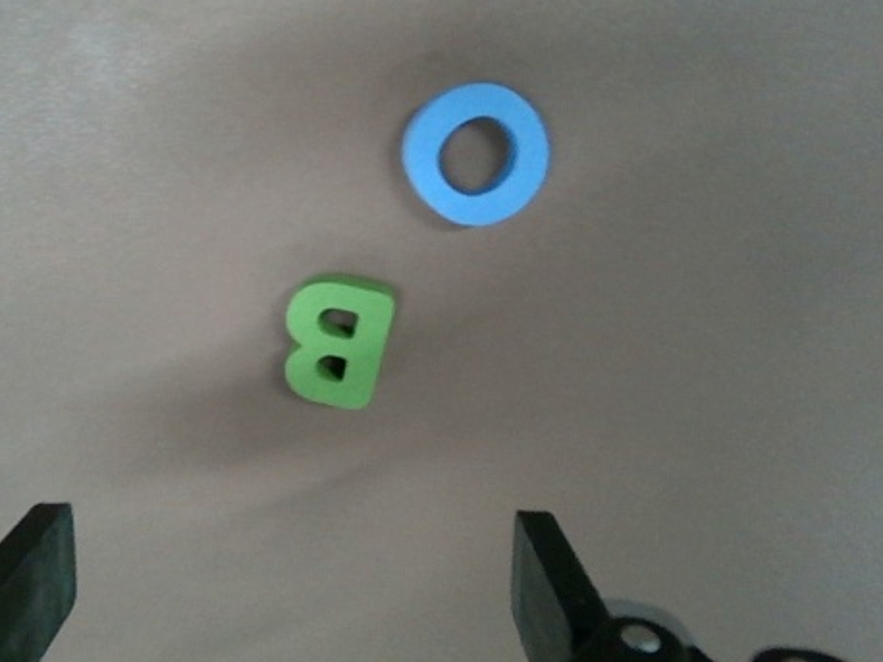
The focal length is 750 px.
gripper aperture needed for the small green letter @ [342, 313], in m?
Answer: Roughly 0.024 m.
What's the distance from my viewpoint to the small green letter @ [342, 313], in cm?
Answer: Estimated at 18.7 cm.
